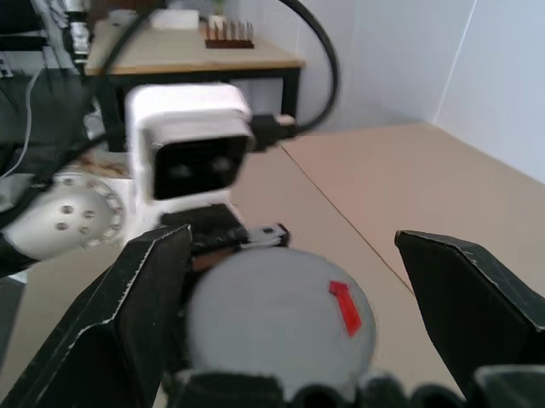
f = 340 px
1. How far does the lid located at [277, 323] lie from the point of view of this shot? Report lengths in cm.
8.9cm
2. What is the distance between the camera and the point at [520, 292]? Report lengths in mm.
63mm
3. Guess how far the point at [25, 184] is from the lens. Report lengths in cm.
19.1cm
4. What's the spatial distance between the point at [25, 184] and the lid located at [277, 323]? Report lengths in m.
0.179m
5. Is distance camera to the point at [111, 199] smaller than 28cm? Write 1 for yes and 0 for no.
1
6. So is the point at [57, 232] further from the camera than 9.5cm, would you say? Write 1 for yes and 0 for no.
1
